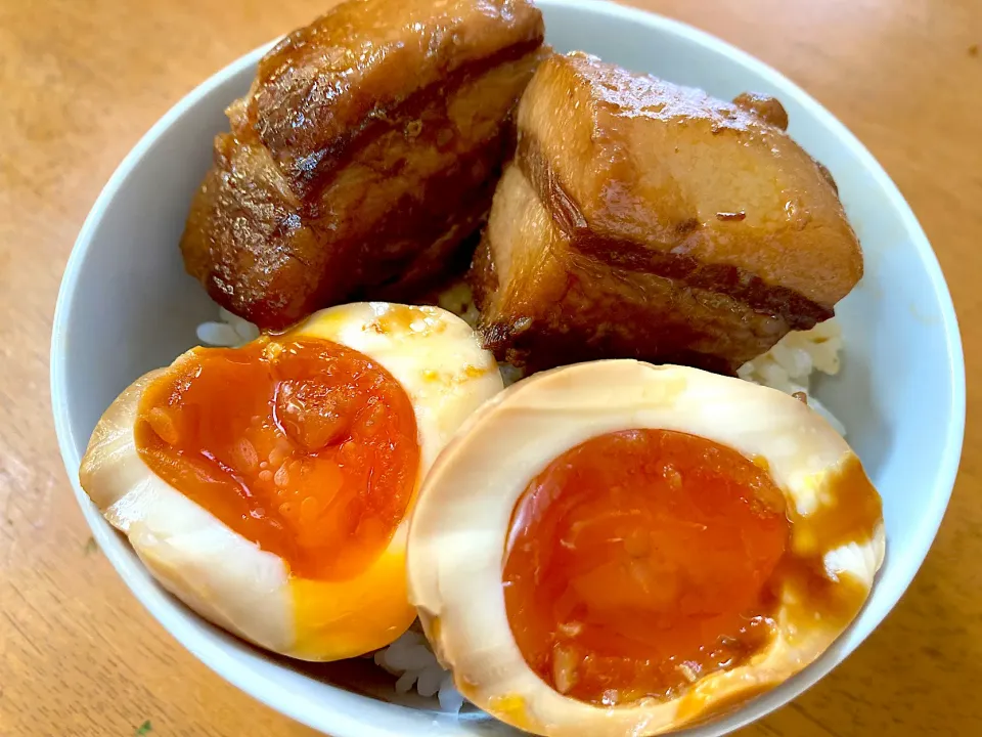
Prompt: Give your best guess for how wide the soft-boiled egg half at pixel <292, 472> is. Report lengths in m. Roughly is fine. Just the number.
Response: 0.04

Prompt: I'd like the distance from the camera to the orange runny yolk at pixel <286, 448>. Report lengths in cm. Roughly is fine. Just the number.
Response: 14

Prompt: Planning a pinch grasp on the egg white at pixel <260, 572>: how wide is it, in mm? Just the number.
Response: 41

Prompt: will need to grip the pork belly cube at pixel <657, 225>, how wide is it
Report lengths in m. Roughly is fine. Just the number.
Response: 0.05

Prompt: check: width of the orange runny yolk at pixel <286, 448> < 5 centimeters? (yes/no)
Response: yes

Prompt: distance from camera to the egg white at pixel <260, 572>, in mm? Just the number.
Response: 130

